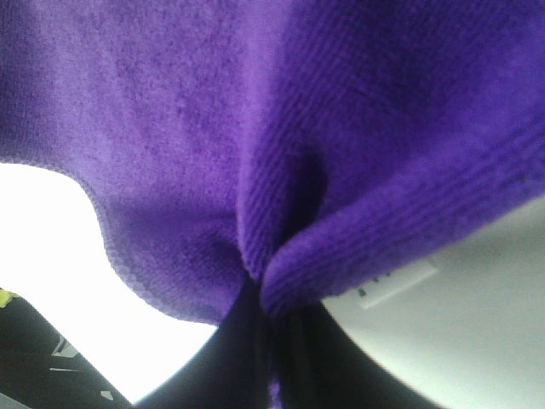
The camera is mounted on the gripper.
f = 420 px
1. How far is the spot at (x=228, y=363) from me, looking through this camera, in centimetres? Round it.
That's 7cm.
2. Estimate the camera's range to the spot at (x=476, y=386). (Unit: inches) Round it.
Estimated at 4in.
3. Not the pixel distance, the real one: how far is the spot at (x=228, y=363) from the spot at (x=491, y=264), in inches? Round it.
2in
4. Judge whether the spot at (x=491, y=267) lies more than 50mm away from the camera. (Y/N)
Y.
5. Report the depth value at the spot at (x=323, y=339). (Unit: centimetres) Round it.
Somewhere near 8cm.
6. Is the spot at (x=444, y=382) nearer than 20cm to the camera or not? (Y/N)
Y.
